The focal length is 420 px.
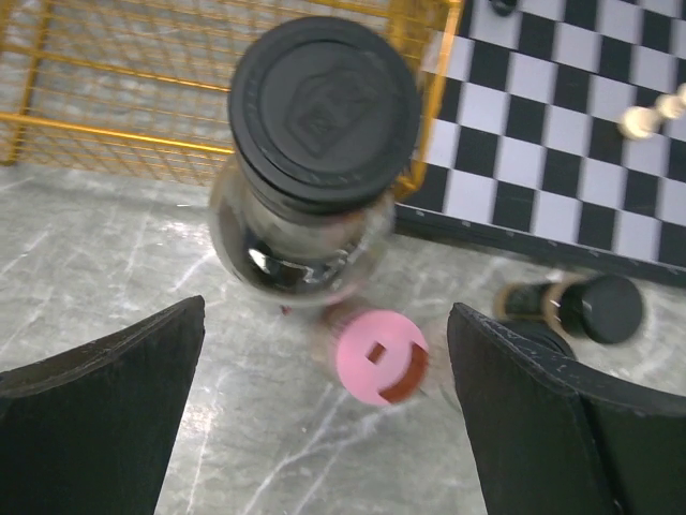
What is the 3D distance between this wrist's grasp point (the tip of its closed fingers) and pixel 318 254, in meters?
0.034

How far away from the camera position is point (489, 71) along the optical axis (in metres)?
0.325

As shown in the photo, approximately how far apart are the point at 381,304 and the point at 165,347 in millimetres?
214

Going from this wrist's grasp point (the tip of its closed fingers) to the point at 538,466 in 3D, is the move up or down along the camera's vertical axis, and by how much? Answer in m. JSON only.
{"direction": "down", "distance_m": 0.022}

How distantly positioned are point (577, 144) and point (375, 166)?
330 millimetres

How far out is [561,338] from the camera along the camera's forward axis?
0.217 m

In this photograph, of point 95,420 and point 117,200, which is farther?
point 117,200

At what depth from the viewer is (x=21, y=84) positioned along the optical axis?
292mm

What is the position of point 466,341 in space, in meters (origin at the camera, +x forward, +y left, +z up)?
(0.126, -0.038, -0.024)

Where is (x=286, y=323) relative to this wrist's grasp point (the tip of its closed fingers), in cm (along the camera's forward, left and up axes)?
(15.6, 3.4, -2.8)

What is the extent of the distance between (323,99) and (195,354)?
107mm

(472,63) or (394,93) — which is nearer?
(394,93)

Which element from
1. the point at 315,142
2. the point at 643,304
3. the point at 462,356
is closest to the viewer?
the point at 315,142

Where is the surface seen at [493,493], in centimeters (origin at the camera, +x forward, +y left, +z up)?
(10.3, -3.8, -5.8)

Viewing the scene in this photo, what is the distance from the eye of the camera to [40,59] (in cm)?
29.6

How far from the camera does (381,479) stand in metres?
0.304

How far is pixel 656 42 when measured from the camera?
13.83 inches

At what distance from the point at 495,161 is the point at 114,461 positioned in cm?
30.6

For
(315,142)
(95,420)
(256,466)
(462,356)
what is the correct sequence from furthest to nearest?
(256,466), (462,356), (95,420), (315,142)

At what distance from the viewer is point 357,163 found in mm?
65

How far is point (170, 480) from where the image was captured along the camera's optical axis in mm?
284

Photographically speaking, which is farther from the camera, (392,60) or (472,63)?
(472,63)

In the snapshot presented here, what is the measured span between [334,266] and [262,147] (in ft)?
0.250

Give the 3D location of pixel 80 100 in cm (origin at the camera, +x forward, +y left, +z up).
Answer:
(29.9, 18.8, 11.5)

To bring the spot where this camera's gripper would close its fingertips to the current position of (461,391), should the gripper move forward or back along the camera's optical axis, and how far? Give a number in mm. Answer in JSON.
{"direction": "back", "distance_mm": 19}

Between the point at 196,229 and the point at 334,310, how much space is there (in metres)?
0.116

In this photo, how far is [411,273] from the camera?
32.2 centimetres
